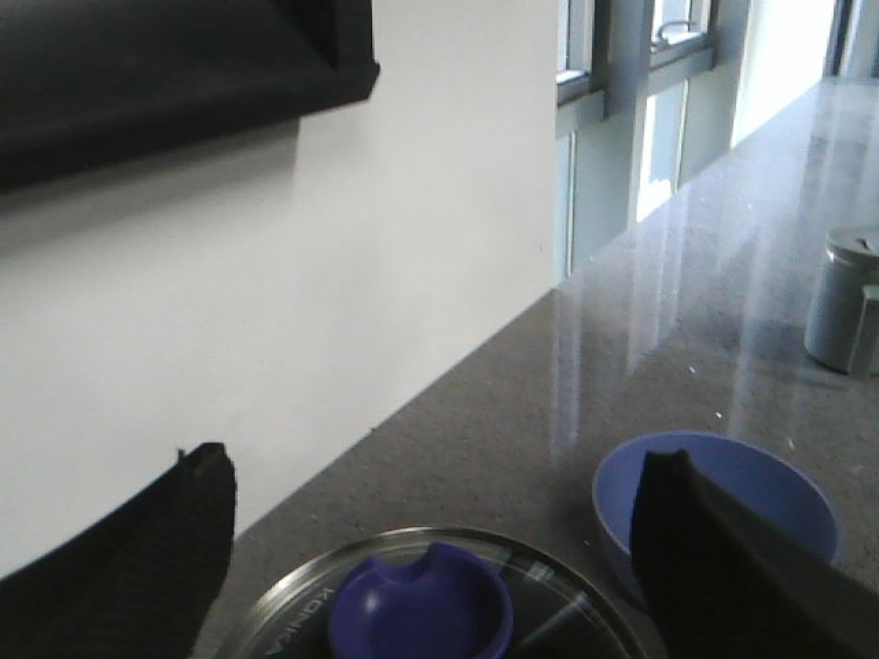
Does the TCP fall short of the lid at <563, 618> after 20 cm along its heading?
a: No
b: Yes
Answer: a
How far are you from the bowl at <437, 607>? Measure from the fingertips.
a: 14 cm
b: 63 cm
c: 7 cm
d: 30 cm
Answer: a
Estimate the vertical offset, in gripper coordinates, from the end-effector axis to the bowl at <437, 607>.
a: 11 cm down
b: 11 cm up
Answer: a
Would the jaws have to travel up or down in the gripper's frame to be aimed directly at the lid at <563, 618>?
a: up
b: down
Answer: b
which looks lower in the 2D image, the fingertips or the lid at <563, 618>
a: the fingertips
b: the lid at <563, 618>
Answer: b
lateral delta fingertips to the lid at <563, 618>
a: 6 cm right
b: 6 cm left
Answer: a
